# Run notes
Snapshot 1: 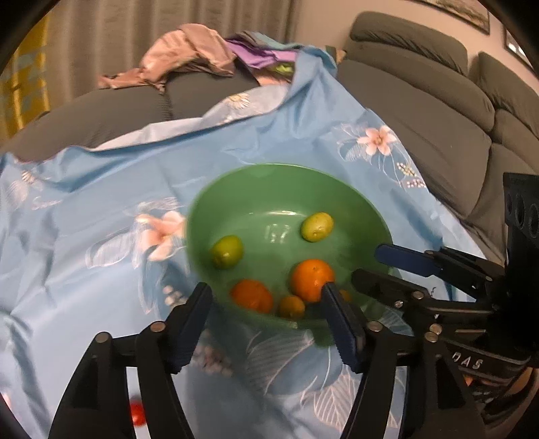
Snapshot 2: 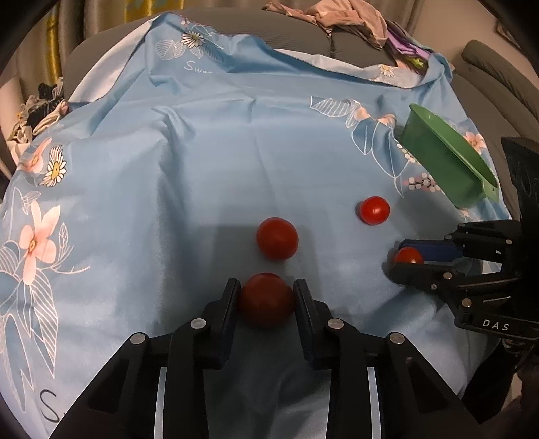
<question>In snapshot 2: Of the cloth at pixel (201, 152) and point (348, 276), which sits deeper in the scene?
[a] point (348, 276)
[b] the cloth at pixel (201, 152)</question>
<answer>[b]</answer>
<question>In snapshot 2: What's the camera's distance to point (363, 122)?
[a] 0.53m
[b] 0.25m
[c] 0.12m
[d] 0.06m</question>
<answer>[b]</answer>
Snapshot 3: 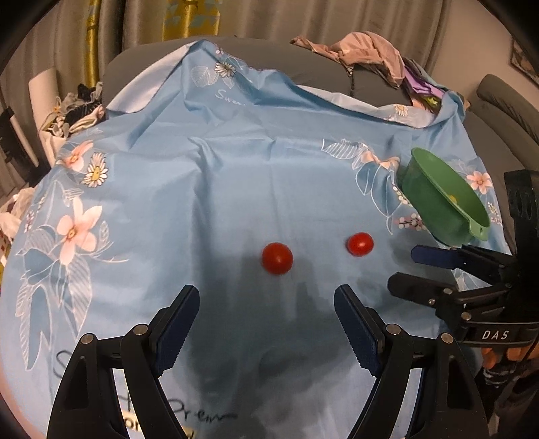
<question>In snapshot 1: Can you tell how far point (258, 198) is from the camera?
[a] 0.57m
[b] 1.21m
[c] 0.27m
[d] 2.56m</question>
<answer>[c]</answer>
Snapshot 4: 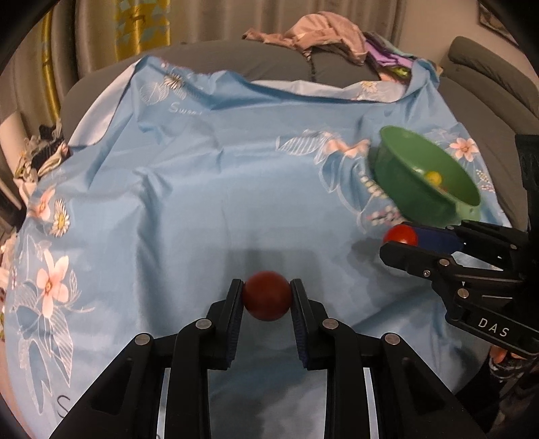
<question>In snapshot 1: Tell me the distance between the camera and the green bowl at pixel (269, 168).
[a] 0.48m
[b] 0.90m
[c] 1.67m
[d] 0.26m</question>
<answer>[d]</answer>
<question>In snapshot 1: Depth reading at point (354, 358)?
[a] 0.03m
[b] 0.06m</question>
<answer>[b]</answer>
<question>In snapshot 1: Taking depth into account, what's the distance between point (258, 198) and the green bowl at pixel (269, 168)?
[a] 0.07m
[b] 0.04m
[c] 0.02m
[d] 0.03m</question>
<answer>[b]</answer>
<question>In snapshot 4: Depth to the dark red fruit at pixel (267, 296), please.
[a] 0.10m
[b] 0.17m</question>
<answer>[a]</answer>
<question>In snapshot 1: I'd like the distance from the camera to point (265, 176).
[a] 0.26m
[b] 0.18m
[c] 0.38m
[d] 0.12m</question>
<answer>[a]</answer>
